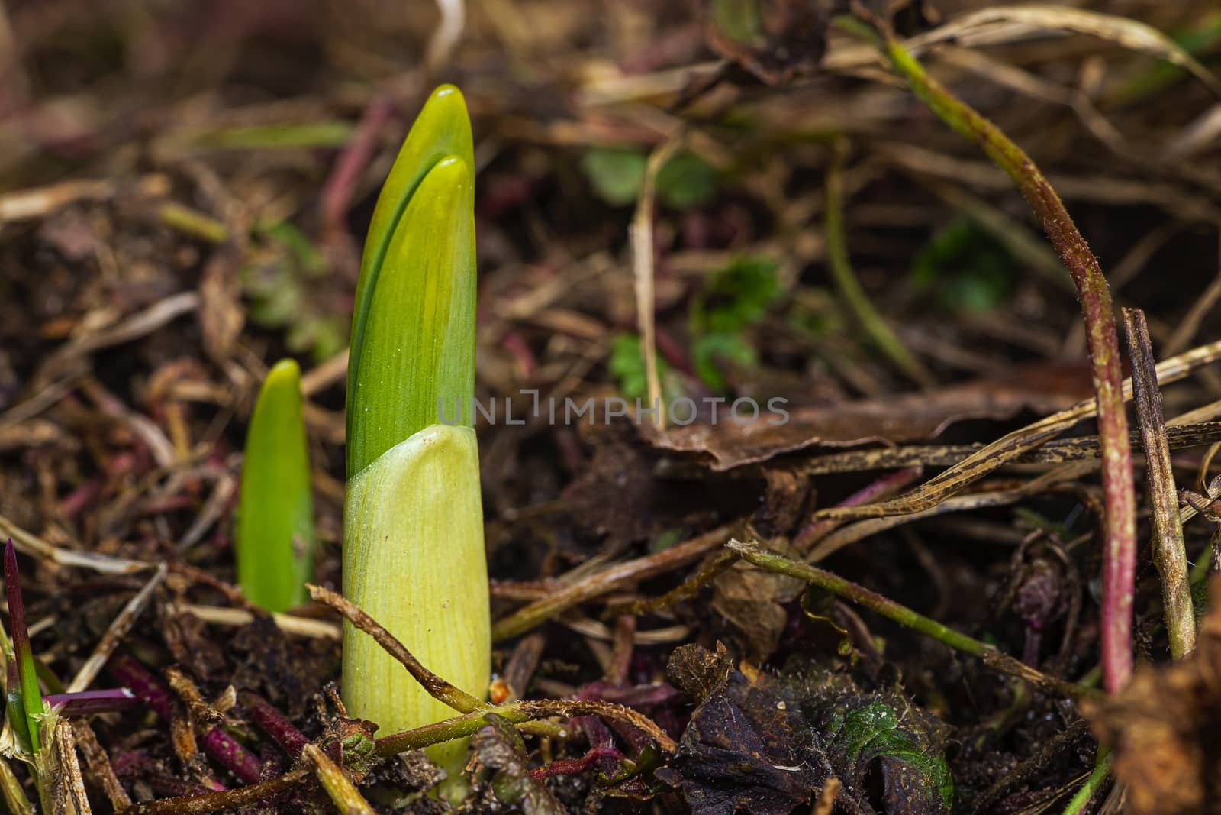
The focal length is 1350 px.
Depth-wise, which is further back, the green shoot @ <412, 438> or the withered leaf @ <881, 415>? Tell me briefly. That's the withered leaf.
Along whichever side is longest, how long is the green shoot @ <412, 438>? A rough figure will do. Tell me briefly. Probably 5 centimetres.
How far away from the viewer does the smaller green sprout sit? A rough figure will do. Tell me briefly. That's 12 centimetres.
